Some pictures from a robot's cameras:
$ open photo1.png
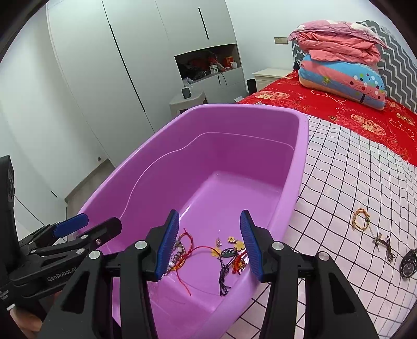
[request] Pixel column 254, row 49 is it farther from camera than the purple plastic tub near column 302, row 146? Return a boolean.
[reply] True
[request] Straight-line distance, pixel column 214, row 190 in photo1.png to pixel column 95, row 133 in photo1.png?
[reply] 1.303m
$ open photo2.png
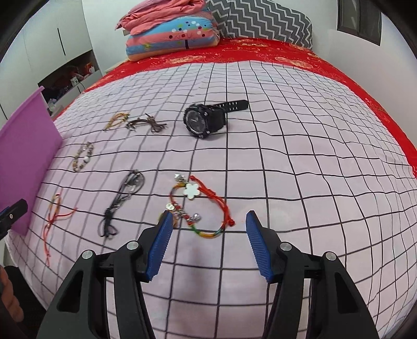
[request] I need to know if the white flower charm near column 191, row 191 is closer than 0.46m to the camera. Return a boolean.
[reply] True
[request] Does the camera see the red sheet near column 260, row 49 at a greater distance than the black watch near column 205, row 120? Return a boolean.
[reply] True
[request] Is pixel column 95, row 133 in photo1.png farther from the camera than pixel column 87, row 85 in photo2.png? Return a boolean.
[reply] False
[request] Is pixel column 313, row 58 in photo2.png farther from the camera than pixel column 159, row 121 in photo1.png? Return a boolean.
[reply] False
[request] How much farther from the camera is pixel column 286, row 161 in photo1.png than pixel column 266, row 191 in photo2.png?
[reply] 0.108m
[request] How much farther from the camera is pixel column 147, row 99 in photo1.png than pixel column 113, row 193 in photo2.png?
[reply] 1.102m
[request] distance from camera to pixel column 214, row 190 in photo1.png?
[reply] 0.400m
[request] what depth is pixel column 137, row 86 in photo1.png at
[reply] 1.176m
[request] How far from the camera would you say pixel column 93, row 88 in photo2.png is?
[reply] 0.638m
